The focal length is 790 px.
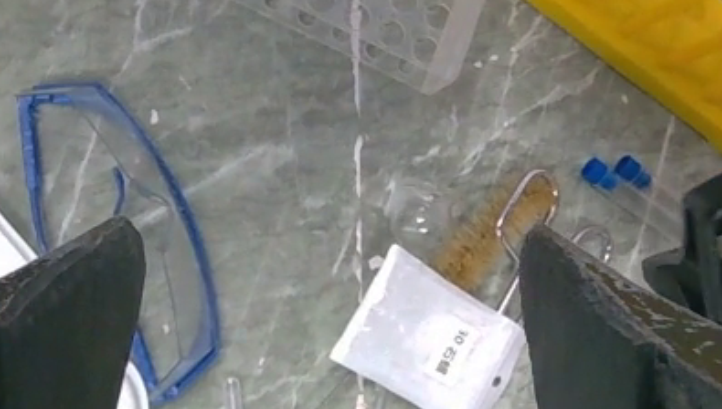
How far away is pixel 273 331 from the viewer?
0.38m

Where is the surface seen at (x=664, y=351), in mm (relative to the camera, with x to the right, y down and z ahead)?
(33, 16, 87)

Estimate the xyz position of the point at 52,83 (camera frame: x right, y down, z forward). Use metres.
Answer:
(-0.142, -0.056, 0.358)

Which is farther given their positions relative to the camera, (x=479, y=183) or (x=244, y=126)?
(x=479, y=183)

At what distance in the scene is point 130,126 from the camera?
366 millimetres

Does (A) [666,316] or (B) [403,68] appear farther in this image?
(B) [403,68]

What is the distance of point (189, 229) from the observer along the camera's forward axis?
37.0 centimetres

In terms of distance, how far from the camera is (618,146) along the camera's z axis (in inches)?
17.58

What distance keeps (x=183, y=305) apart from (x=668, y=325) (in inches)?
11.69

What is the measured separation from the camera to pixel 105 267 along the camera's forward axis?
0.13 metres

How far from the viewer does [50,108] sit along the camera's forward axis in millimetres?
357

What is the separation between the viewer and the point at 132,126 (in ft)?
1.20

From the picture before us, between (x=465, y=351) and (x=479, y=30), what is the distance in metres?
0.17

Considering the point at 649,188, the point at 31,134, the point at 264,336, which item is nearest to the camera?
the point at 31,134

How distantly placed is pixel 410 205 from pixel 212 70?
12.0 cm

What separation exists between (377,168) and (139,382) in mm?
151

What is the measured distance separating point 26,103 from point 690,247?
0.28 meters

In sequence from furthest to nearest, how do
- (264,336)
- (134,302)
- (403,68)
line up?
(403,68) → (264,336) → (134,302)

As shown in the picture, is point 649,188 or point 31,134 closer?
point 31,134

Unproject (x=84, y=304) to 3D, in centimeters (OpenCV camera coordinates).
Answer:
(-4.1, 1.5, 12.0)

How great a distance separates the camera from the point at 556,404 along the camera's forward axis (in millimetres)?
123

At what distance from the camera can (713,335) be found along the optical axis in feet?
0.31

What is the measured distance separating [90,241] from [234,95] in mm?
264
